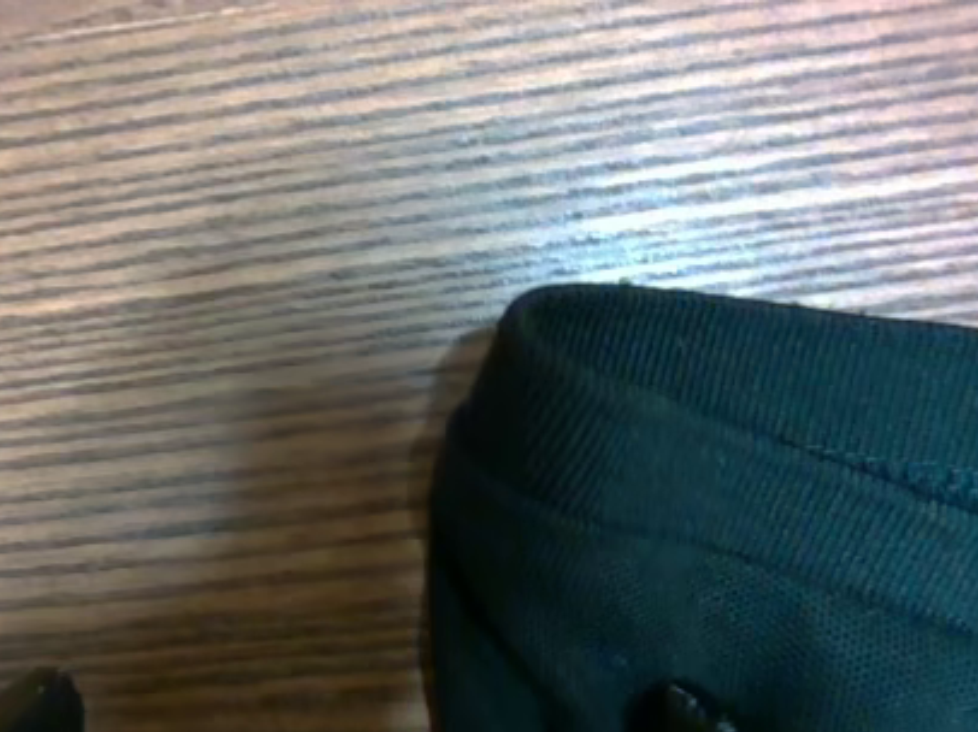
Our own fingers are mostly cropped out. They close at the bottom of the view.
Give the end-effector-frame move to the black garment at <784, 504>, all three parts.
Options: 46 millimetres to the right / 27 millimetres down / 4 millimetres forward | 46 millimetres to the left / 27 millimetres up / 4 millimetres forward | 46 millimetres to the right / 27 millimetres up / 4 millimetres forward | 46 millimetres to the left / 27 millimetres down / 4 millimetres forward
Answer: 46 millimetres to the right / 27 millimetres up / 4 millimetres forward
